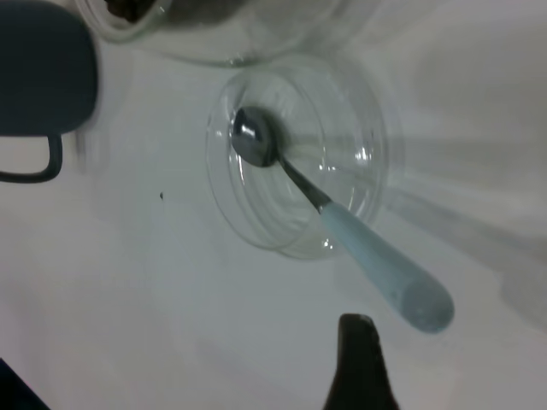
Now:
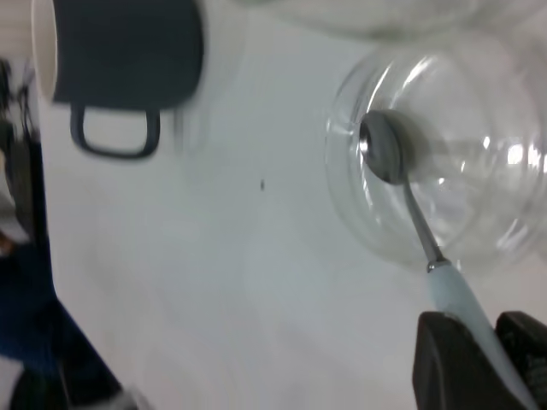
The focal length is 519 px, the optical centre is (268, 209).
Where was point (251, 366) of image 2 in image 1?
[169, 360]
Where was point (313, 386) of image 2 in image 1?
[222, 366]
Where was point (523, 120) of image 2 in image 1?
[346, 122]
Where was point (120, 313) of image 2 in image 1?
[40, 336]
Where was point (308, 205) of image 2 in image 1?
[201, 206]
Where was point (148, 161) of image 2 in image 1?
[54, 180]
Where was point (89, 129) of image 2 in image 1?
out of view
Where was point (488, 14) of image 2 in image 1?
[314, 40]
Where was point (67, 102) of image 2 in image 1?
out of view
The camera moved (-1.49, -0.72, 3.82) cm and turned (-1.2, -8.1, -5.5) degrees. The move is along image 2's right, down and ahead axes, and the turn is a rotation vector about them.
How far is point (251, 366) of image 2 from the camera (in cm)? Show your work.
Match in image 1: (169, 360)
Lens distortion: small
With the camera's turn undone = (169, 360) rotated by (1.2, 8.1, 5.5) degrees = (231, 339)
Shift in y = 339 - 366 = -27 px
Pixels from centre = 339 - 209 = 130 px
Depth = (focal length * move down - pixels from centre * move ahead) / shift = (519 * (-0.72) - 130 * 3.82) / (-27) = (-373.68 - 496.6) / (-27) = -870.28 / (-27) = 32.2 cm
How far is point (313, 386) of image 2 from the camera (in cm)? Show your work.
Match in image 1: (222, 366)
Lens distortion: small
With the camera's turn undone = (222, 366) rotated by (1.2, 8.1, 5.5) degrees = (281, 352)
Shift in y = 352 - 386 = -34 px
Pixels from centre = 352 - 209 = 143 px
Depth = (focal length * move down - pixels from centre * move ahead) / shift = (519 * (-0.72) - 143 * 3.82) / (-34) = (-373.68 - 546.26) / (-34) = -919.94 / (-34) = 27.1 cm
